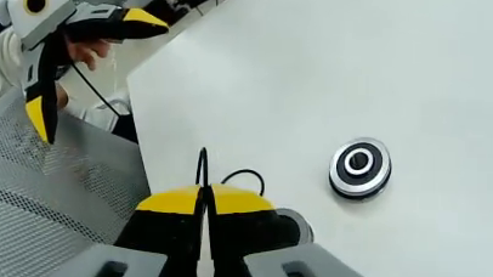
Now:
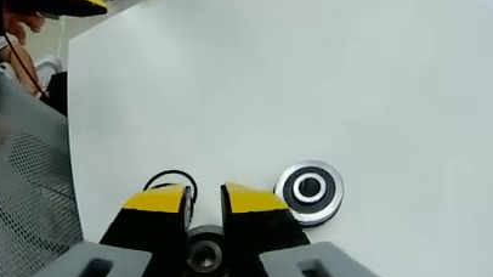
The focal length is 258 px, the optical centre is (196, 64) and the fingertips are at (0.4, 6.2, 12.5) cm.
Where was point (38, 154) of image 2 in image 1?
[119, 181]
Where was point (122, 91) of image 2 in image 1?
[186, 111]
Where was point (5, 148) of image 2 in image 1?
[89, 179]
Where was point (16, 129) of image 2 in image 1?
[95, 161]
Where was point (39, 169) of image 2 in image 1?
[121, 193]
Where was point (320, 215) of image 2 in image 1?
[370, 185]
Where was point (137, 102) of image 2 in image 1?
[202, 118]
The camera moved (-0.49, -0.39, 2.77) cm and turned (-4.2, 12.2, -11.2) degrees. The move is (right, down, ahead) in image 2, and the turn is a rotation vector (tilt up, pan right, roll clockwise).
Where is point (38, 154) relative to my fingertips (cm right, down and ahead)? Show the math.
Match in image 1: (119, 181)
Lens distortion: too large to triangulate
Depth ≈ 21.8 cm
Right of the camera ≈ -16.3 cm
Down from the camera ≈ 9.4 cm
From the fingertips = (right, down, depth) - fingertips = (-16.3, 9.4, 21.8) - (0.4, 6.2, 12.5) = (-16.7, 3.2, 9.3) cm
Between the fingers? no
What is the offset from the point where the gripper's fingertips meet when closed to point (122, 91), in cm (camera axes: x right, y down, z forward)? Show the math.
Match in image 1: (186, 111)
Lens distortion: small
With the camera's turn undone = (186, 111) rotated by (4.2, -12.2, 11.2) degrees = (123, 85)
Shift in y = 85 - 91 = -6 px, too small to triangulate
Depth ≈ 29.9 cm
Right of the camera ≈ -8.9 cm
Down from the camera ≈ 3.3 cm
From the fingertips = (right, down, depth) - fingertips = (-8.9, 3.3, 29.9) - (0.4, 6.2, 12.5) = (-9.3, -2.9, 17.4) cm
Between the fingers? no
